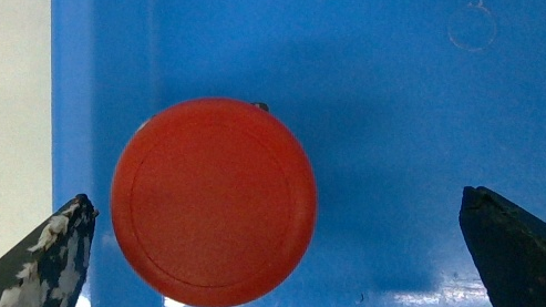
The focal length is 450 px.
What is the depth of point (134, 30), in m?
0.16
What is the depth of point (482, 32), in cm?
14.9
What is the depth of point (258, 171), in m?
0.08
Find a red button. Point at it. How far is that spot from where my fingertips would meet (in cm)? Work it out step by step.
Where the fingertips would meet: pixel (280, 206), depth ≈ 10.0 cm
Red button: pixel (214, 202), depth ≈ 8.2 cm
Forward = object depth - fingertip depth = 8.2 - 10.0 = -1.8 cm
Right of the fingertips ≈ -1.4 cm
Down from the fingertips ≈ -0.5 cm
Total distance = √(forward² + right² + down²) = √((-1.8)² + (-1.4)² + (-0.5)²) = 2.3 cm
